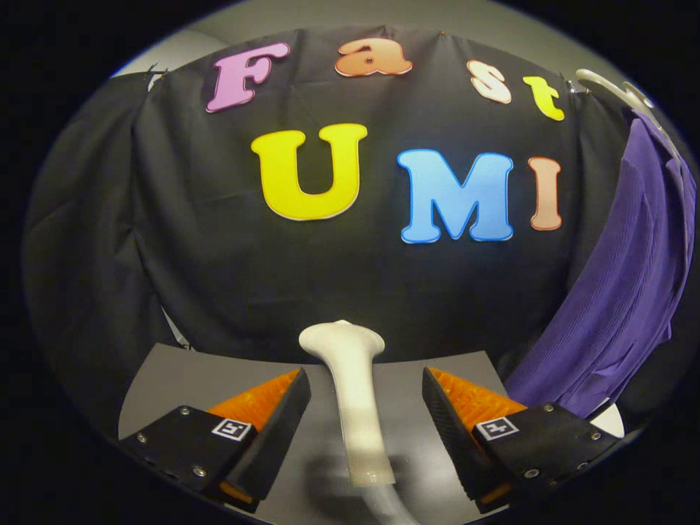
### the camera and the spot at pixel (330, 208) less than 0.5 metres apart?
No

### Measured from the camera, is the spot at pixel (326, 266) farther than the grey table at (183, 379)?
Yes

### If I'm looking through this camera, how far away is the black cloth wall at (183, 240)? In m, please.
0.614 metres

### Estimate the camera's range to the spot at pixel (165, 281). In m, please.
0.631 metres

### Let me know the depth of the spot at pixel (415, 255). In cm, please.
68.2 centimetres

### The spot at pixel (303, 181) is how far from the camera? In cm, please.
60.6 centimetres

